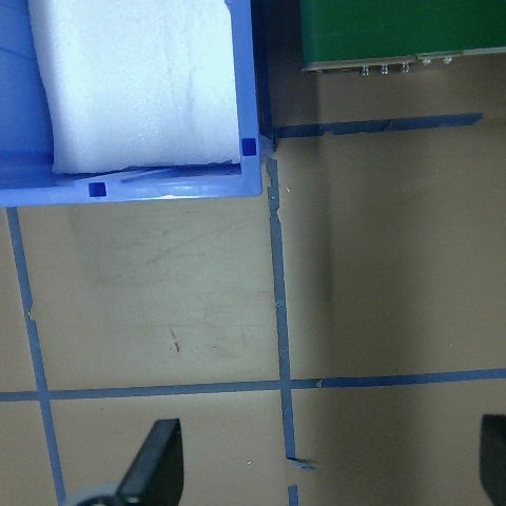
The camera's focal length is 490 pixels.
tcp to the foam along the approach axis, how far
Tell me briefly.
Answer:
About 24.9cm along the axis.
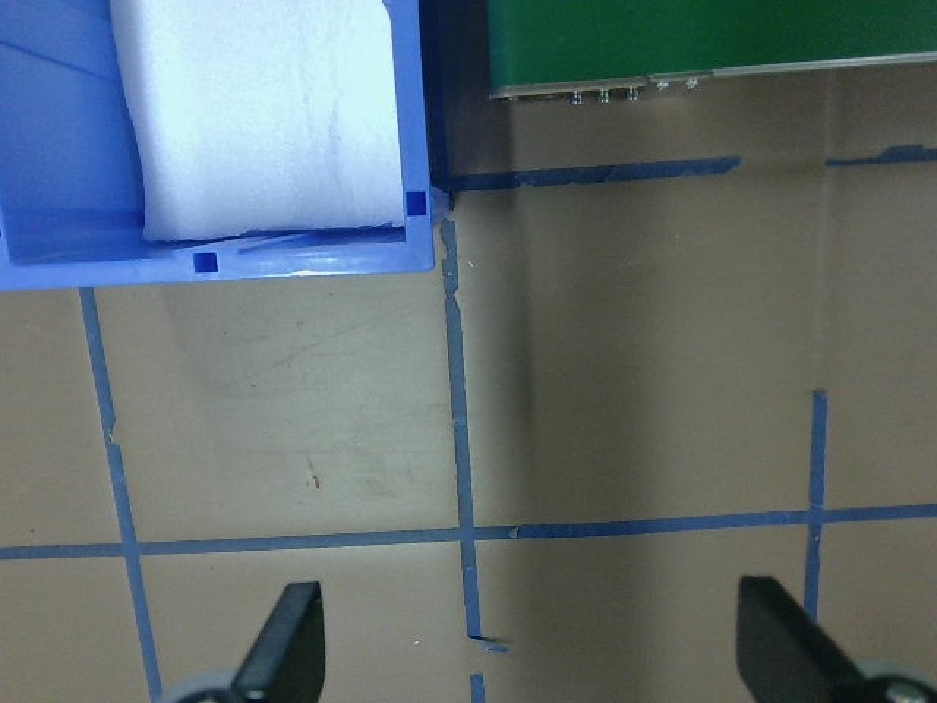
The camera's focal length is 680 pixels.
tcp to the foam along the approach axis, how far
Tell me briefly.
Answer:
About 24.9cm along the axis.
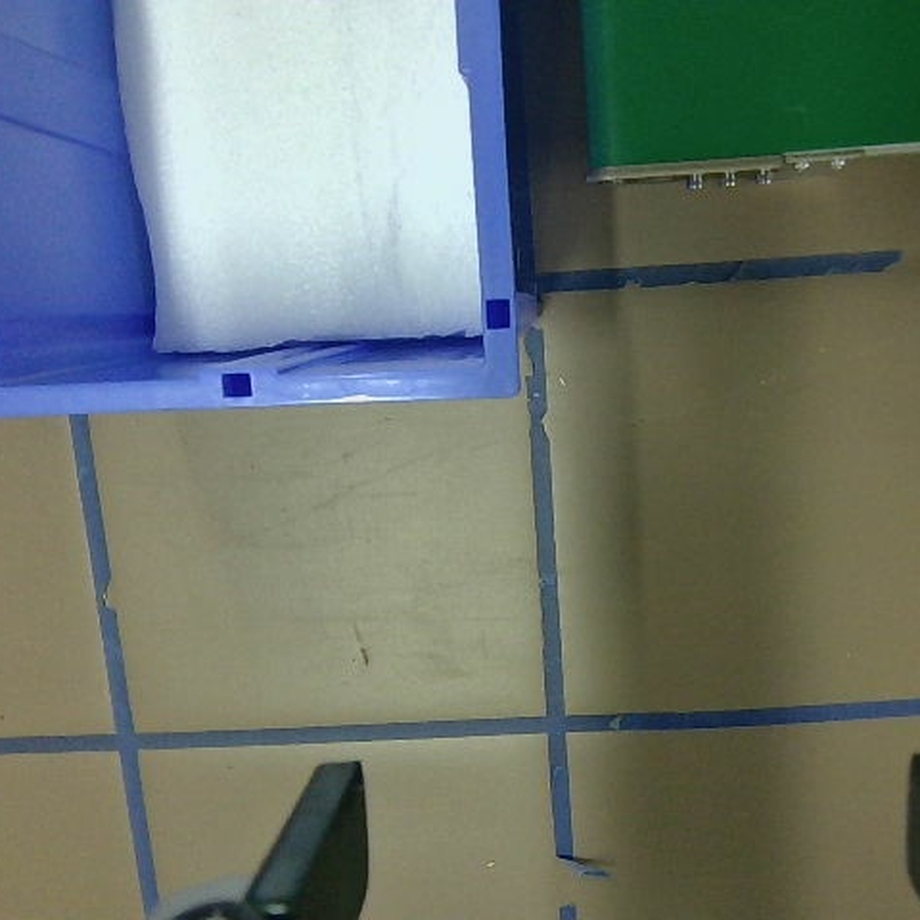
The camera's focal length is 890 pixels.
tcp to the foam along the approach axis, how far
Tell me briefly.
Answer:
About 26.6cm along the axis.
